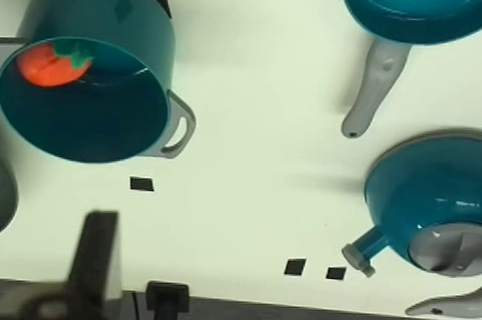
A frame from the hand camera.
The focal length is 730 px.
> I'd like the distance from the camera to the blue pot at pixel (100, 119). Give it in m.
Approximately 0.533 metres.
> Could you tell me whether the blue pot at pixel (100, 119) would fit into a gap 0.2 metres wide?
yep
